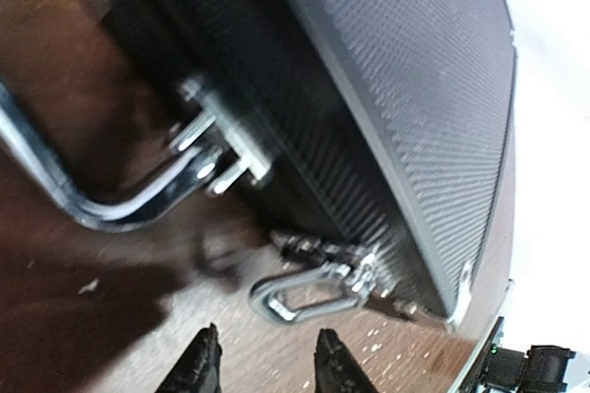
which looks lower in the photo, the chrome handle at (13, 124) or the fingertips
the fingertips
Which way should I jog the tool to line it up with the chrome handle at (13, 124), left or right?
left
